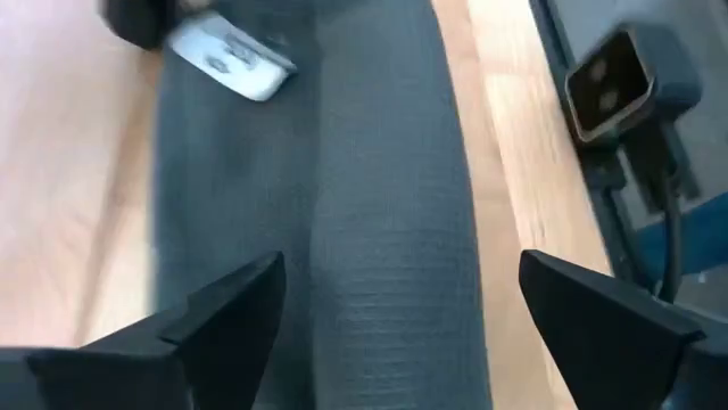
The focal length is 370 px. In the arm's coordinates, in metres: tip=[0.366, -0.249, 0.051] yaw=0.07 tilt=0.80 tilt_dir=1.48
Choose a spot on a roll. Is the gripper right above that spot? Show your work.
Roll: pixel (387, 228)
Spot straight below the gripper: (391, 283)
Gap right in the image ≈ -0.001 m
Gap up in the image ≈ 0.019 m
Image right, in the arm's axes = (cos(yaw), sin(yaw)) = (cos(0.07), sin(0.07)) = (0.998, 0.070)
Image up, in the arm's axes = (-sin(yaw), cos(yaw)) = (-0.070, 0.998)
Move = gap right * image right + gap up * image up = -0.001 * (0.998, 0.070) + 0.019 * (-0.070, 0.998) = (-0.002, 0.019) m
Goal = tip + move = (0.366, -0.249) + (-0.002, 0.019) = (0.364, -0.230) m
Length of the move = sqrt((-0.002)^2 + 0.019^2) = 0.019 m
Lined up (within 0.02 m)? 0.019 < 0.02, so yes
